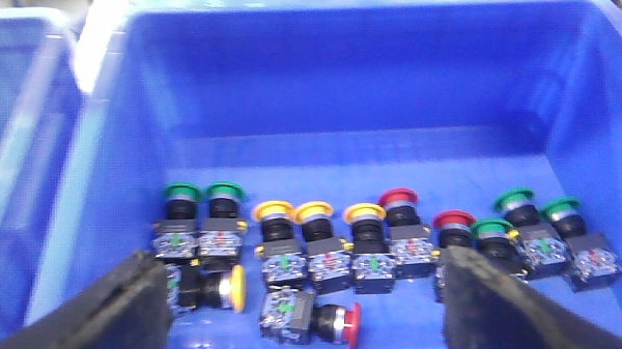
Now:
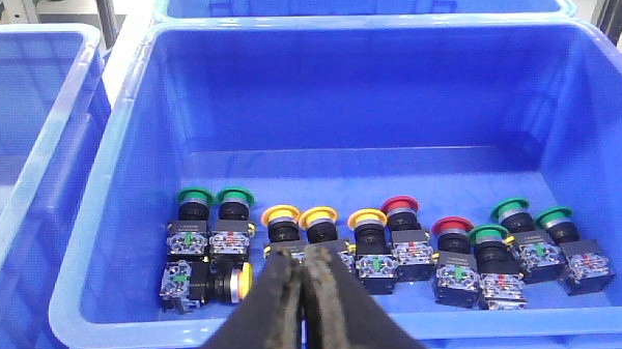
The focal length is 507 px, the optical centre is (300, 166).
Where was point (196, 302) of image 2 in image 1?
[186, 308]
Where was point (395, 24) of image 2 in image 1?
[394, 2]
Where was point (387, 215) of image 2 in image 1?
[385, 209]
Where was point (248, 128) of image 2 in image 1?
[236, 114]
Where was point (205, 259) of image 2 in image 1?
[195, 262]
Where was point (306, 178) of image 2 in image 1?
[299, 166]
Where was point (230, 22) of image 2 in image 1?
[212, 1]
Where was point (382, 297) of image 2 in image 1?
[380, 297]
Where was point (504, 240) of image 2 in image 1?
[508, 235]
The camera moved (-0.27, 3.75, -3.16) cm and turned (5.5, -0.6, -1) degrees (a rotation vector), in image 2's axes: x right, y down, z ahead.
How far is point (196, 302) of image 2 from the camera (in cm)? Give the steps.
Match in image 1: (186, 308)
Lens distortion: small
Without the rotation = (186, 308) rotated by (-5.5, 0.6, 1) degrees = (185, 360)
Disparity in y = 360 - 302 = 58 px
Pixels from centre = 360 - 166 = 194 px
Depth = (focal length * move down - pixels from centre * move ahead) / disparity = (507 * 3.75 - 194 * (-3.16)) / 58 = (1901.25 - (-613.04)) / 58 = 2514.29 / 58 = 43.3 cm
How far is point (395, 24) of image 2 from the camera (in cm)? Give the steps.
Match in image 1: (394, 2)
Lens distortion: small
Without the rotation = (394, 2) rotated by (-5.5, 0.6, 1) degrees = (399, 56)
Disparity in y = 56 - 24 = 32 px
Pixels from centre = 56 - 166 = -110 px
Depth = (focal length * move down - pixels from centre * move ahead) / disparity = (507 * 3.75 - (-110) * (-3.16)) / 32 = (1901.25 - 347.6) / 32 = 1553.65 / 32 = 48.6 cm
